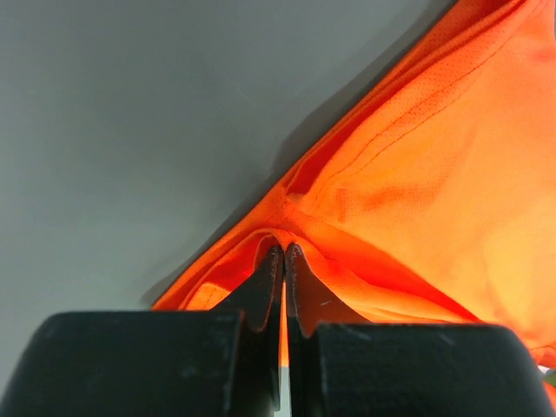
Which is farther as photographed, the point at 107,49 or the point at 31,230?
the point at 31,230

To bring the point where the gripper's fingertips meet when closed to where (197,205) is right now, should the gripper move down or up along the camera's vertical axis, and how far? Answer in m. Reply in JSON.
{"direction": "up", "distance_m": 0.021}

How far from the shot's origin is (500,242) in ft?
0.745

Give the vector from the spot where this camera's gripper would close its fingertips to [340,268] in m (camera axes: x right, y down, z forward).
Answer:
(0.029, 0.012, 0.029)

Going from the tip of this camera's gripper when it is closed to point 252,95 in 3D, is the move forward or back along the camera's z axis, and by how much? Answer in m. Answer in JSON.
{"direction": "back", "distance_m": 0.031}

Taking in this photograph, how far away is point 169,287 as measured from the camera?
6.51 inches

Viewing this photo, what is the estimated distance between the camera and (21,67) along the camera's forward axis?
0.094 metres

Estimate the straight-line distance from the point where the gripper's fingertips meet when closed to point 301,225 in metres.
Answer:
0.015

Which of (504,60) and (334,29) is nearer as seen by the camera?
(334,29)

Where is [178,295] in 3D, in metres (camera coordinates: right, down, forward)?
(-0.050, 0.042, 0.164)

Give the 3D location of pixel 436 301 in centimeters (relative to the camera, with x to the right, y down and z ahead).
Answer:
(10.5, 6.3, 23.1)

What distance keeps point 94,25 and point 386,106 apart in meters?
0.099

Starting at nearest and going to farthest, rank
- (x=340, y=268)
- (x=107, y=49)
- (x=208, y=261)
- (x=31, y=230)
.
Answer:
(x=107, y=49) < (x=31, y=230) < (x=208, y=261) < (x=340, y=268)

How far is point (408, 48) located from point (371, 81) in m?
0.017

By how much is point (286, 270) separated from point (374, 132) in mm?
65

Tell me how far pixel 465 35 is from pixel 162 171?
0.400ft

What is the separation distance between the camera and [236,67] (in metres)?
0.110

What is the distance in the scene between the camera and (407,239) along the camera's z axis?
0.588 ft

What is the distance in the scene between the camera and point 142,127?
0.375 feet

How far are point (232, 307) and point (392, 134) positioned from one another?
95 mm

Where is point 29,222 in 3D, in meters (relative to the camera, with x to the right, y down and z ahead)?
(-0.094, 0.005, 0.125)

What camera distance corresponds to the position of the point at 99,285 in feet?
0.504

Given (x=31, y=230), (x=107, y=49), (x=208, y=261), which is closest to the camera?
(x=107, y=49)

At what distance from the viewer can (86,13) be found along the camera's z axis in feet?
0.297

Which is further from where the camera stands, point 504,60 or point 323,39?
point 504,60

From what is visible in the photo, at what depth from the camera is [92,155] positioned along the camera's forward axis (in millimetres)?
116
